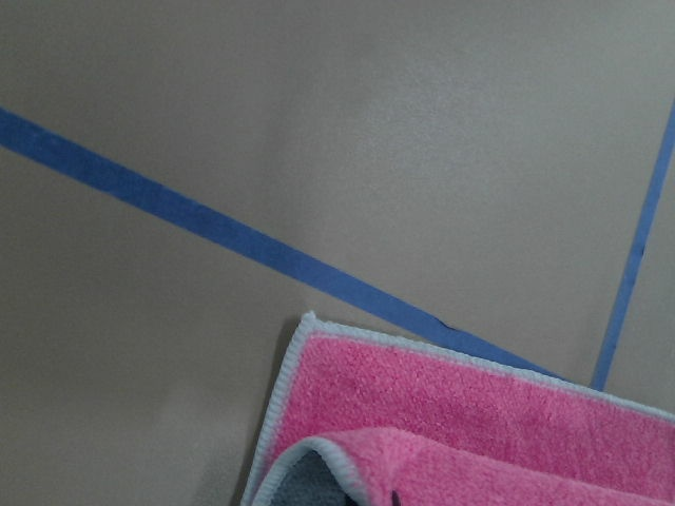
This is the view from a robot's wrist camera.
How far away from the viewer does the surface at (113,299) sit? No need to be exact.
Answer: The depth is 6 in.
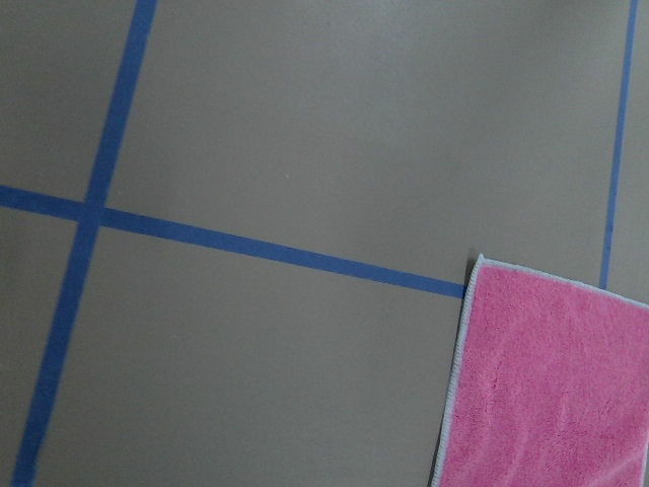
How far away from the viewer does the surface at (23,108) sit? No need to be exact.
Answer: The depth is 9 in.
